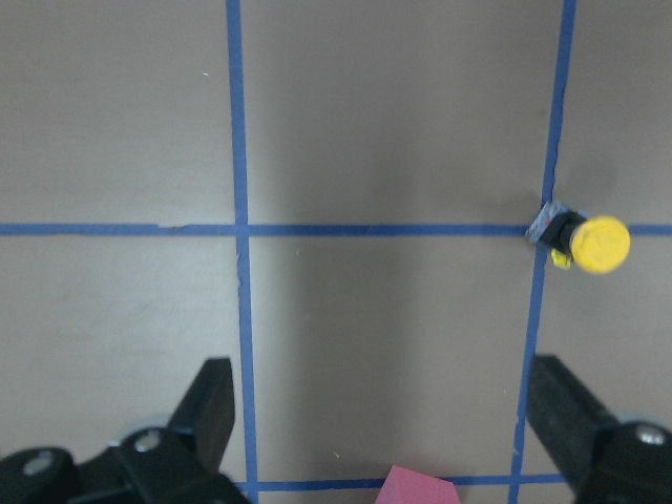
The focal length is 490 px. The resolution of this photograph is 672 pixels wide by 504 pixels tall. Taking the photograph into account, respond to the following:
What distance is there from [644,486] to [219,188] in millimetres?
337

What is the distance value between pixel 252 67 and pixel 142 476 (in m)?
0.316

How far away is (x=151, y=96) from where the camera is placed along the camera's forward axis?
355mm

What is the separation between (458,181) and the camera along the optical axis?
0.379 meters

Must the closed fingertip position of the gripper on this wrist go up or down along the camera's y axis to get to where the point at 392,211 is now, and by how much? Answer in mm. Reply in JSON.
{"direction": "up", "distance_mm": 68}

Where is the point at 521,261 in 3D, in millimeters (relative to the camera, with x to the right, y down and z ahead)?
(143, 10, 397)

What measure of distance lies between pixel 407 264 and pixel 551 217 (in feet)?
0.371

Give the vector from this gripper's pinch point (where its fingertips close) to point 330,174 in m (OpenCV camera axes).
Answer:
(-0.022, -0.096, 0.215)

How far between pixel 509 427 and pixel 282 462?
7.96 inches

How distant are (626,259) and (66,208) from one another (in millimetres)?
444

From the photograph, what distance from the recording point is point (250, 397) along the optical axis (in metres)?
0.416

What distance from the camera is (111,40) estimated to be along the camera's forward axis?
34.5 cm

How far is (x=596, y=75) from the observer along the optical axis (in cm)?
36.4

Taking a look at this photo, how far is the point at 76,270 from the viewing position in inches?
15.10

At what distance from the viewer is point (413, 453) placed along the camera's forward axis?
0.435 meters

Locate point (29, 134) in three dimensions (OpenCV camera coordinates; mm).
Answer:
(-230, -84, 358)

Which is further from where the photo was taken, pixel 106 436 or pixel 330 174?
pixel 106 436

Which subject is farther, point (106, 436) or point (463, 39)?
point (106, 436)

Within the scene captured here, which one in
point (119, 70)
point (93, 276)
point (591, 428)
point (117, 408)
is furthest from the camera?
point (117, 408)

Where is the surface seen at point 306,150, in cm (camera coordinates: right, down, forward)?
(-2.9, -7.5, 36.9)

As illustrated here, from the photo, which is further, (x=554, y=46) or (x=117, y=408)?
(x=117, y=408)

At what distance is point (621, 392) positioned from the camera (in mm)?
429

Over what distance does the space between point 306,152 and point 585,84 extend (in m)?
0.214

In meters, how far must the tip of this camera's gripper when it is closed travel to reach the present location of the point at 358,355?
0.256

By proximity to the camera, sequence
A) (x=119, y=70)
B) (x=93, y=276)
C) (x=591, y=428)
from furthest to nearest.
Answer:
(x=93, y=276) → (x=119, y=70) → (x=591, y=428)

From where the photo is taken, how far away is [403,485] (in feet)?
1.370

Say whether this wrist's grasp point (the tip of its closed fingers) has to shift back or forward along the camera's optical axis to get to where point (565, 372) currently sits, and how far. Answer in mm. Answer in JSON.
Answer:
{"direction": "back", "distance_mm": 29}
